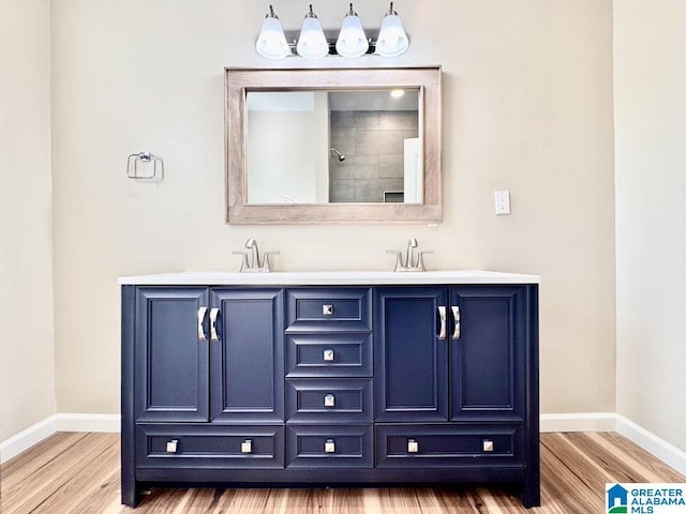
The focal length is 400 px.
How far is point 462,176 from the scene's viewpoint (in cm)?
208

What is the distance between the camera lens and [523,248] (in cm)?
208

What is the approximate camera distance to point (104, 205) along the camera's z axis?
2.11 meters

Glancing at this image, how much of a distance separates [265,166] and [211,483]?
1.45 meters

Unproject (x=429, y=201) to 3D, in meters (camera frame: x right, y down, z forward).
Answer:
(0.44, -0.28, 2.05)

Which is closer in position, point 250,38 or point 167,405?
point 167,405

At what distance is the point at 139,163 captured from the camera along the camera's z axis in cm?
210

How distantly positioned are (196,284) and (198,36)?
1361 mm

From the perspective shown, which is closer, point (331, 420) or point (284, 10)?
point (331, 420)

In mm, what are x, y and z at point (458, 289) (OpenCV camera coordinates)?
(443, 126, 1552)

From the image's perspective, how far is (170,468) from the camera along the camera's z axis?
1540 mm

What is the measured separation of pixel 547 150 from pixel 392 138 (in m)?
0.80

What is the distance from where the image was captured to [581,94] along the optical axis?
2.08 metres

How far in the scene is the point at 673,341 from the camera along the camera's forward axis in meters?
1.75

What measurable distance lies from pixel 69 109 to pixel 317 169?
134 centimetres

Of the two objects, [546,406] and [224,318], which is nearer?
[224,318]

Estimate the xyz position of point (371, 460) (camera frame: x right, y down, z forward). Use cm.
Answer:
(11, 78, 154)

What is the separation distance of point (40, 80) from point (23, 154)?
1.35ft

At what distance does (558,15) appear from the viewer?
2.07 meters

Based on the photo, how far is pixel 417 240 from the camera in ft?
6.81

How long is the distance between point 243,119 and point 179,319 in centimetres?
108
